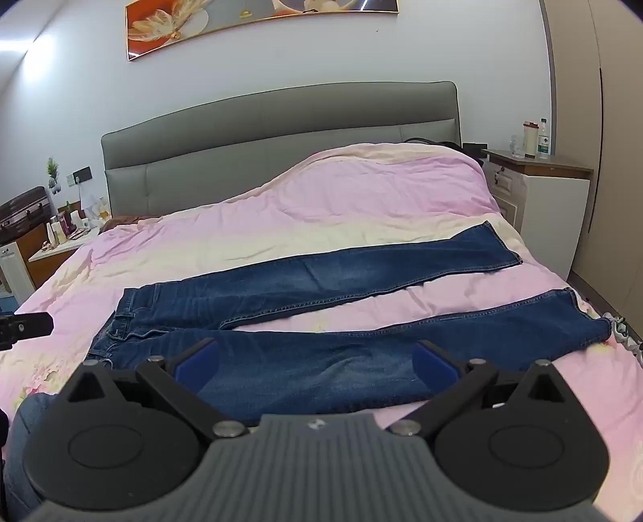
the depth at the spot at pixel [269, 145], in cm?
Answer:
125.8 cm
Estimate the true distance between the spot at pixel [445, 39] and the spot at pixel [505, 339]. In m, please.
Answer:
1.548 m
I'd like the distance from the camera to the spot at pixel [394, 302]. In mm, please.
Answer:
569 mm
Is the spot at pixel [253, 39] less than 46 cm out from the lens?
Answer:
No
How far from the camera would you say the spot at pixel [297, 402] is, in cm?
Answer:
38.7 cm
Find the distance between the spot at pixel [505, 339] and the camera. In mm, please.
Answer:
424 mm
